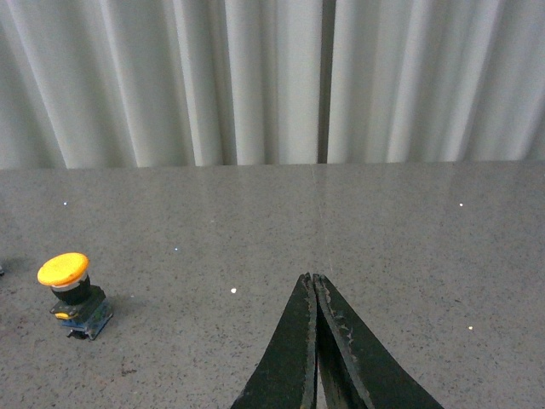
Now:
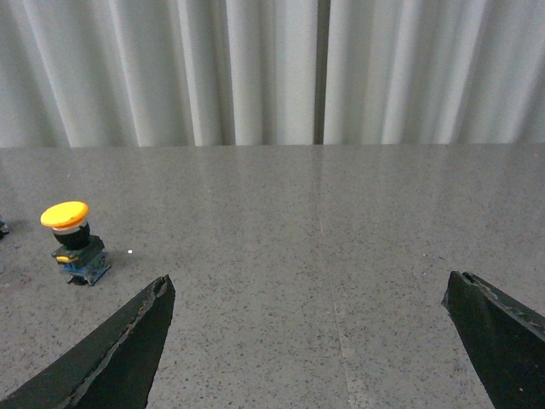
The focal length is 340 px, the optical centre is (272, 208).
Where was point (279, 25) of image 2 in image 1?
[282, 43]
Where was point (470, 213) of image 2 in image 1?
[483, 245]
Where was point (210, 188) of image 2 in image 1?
[213, 217]
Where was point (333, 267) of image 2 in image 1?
hidden
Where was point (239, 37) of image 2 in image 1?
[240, 56]
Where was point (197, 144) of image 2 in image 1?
[197, 164]
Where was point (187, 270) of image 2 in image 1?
[193, 319]
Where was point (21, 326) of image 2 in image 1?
[18, 393]
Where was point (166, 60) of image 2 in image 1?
[164, 79]
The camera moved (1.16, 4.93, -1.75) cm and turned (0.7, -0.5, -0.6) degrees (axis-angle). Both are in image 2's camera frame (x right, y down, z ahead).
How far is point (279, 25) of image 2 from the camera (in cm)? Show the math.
Same point in image 1: (282, 43)
Lens distortion: small
Without the rotation = (282, 43) rotated by (-0.7, 0.5, 0.6) degrees = (287, 48)
Shift in y = 48 − 25 = 23 px
Pixels from centre = 48 − 208 = -160 px
Depth = (focal length × move down − pixels from centre × move ahead) / shift = (340 × 4.93 − (-160) × (-1.75)) / 23 = (1676.2 − 280) / 23 = 1396.2 / 23 = 60.7 cm
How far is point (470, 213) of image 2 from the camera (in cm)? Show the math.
Same point in image 1: (483, 245)
Lens distortion: small
Without the rotation = (483, 245) rotated by (-0.7, 0.5, 0.6) degrees = (487, 252)
Shift in y = 252 − 213 = 39 px
Pixels from centre = 252 − 208 = 44 px
Depth = (focal length × move down − pixels from centre × move ahead) / shift = (340 × 4.93 − 44 × (-1.75)) / 39 = (1676.2 − (-77)) / 39 = 1753.2 / 39 = 45.0 cm
